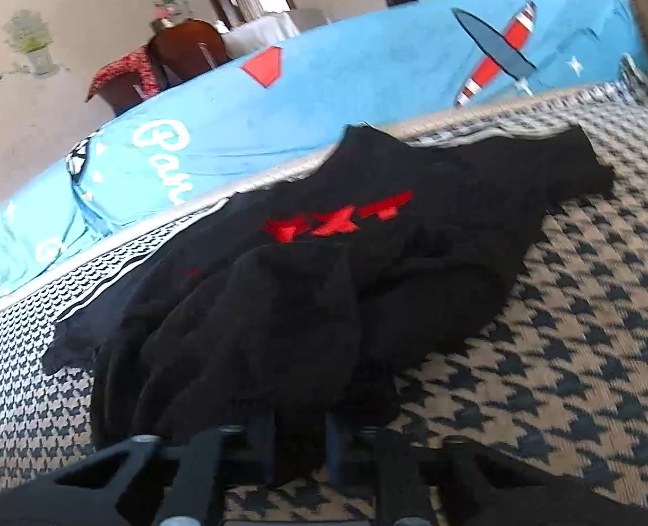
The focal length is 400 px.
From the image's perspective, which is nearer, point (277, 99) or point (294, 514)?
point (294, 514)

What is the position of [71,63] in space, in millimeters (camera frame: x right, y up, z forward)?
(-1337, 1168, 1653)

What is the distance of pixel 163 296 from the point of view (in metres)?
0.339

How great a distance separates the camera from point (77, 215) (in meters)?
0.567

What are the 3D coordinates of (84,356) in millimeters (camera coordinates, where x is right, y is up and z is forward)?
(-232, -85, 326)

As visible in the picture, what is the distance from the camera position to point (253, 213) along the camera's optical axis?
396 mm

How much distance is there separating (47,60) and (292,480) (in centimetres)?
230.4

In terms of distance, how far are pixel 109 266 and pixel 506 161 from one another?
49.6 cm

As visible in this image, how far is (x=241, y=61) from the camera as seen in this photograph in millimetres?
498

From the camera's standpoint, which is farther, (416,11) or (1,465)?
(416,11)

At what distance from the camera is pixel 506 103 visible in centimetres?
45.3

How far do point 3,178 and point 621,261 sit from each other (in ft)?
6.445

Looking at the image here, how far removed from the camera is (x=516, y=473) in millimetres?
67

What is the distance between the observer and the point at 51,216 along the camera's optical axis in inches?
22.58

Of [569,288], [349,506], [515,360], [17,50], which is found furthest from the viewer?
[17,50]

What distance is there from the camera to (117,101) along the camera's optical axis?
170.2cm

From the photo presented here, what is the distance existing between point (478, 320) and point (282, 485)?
0.414ft
